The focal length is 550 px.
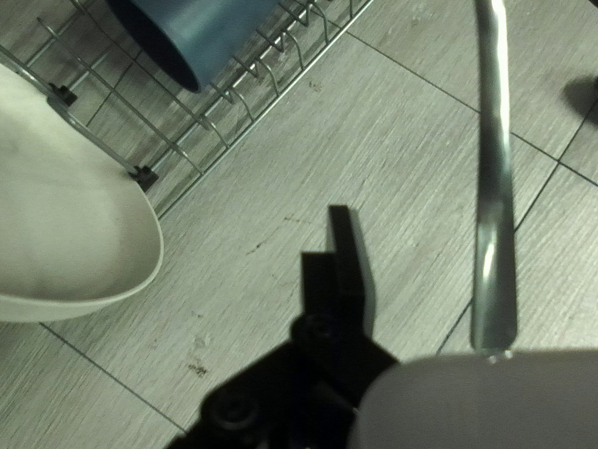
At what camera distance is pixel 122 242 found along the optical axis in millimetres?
342

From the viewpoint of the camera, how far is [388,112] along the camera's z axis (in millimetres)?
410

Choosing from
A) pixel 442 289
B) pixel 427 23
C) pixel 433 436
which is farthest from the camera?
pixel 427 23

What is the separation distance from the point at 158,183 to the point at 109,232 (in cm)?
7.1

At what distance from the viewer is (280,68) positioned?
1.367 ft

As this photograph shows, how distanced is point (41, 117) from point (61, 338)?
0.16 metres

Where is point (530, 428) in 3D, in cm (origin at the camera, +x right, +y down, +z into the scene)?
(3.0, 2.6, 7.1)

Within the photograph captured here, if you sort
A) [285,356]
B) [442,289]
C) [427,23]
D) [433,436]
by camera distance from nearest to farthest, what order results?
[433,436] → [285,356] → [442,289] → [427,23]

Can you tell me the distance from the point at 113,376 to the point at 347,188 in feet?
0.71

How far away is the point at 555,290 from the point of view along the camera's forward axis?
1.273 ft

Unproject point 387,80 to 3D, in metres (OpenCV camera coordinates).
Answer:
(0.066, -0.107, 0.414)

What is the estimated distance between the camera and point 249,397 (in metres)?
0.10

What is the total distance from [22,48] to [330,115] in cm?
24.7

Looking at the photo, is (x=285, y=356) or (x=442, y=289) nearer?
(x=285, y=356)

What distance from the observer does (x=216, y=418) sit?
0.306 feet

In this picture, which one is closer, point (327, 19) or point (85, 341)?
point (85, 341)

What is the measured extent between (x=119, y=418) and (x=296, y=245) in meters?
0.17

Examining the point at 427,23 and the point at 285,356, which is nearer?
the point at 285,356

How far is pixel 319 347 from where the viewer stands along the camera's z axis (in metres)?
0.10

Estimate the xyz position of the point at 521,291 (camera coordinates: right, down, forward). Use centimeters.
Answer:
(15.6, 4.7, 38.8)

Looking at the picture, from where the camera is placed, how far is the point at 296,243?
39.8 cm

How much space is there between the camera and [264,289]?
39.4cm

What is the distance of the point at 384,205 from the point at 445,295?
0.08 m
